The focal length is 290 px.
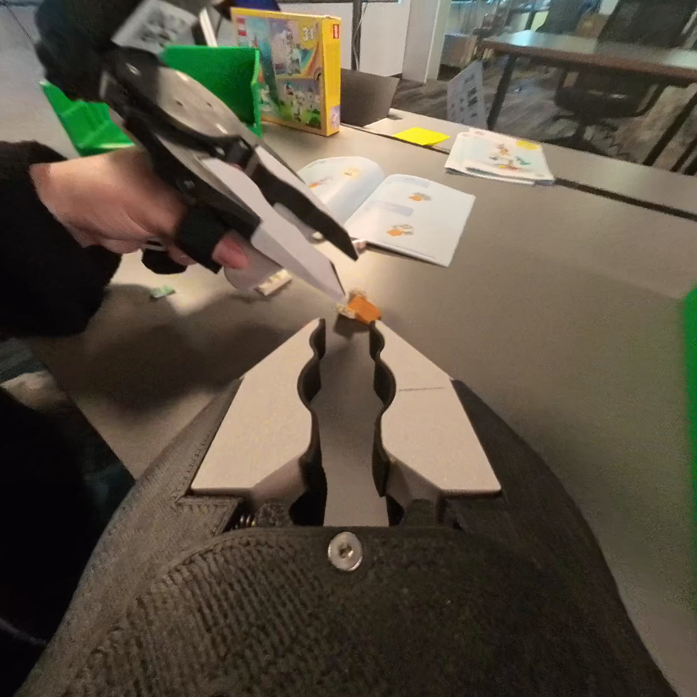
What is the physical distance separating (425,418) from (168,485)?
64mm

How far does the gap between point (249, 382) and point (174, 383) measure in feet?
0.45

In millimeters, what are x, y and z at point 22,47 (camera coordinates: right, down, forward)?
(-2006, -1856, 1801)

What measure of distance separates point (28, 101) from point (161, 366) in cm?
292.6

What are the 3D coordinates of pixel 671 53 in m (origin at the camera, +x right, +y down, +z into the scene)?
(1.774, -1.619, 1.605)

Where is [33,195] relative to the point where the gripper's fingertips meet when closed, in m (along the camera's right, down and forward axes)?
(-0.183, -0.075, 0.017)

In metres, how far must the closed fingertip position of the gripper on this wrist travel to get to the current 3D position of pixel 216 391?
0.11

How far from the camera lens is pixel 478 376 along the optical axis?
0.21 meters

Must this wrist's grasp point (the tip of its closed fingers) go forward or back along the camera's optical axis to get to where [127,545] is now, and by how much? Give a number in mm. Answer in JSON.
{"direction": "back", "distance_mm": 99}

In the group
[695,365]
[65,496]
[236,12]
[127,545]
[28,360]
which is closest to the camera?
[127,545]

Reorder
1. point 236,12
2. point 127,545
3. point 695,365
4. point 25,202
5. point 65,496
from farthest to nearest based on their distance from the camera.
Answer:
point 236,12 → point 65,496 → point 695,365 → point 25,202 → point 127,545

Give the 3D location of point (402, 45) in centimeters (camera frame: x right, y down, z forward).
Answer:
(75.5, -427.1, 412.3)

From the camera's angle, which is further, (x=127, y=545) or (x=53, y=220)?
(x=53, y=220)

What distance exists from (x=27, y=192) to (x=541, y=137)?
12.898ft

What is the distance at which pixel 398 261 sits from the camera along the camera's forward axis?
29.6cm

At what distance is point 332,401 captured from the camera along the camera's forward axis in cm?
19.5

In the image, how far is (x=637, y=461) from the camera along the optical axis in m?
0.17

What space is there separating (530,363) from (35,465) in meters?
0.38

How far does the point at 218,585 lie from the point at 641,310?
35.9cm

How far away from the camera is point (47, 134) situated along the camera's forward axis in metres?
0.49

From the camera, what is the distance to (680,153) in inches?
107.94

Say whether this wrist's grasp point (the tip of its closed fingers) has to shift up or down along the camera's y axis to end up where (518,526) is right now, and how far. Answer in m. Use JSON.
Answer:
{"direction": "down", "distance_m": 0.048}

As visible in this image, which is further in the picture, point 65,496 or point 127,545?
point 65,496

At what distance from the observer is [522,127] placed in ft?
10.00

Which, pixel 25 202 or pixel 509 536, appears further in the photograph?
pixel 25 202

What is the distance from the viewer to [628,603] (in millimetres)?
134

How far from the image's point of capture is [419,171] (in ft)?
1.45
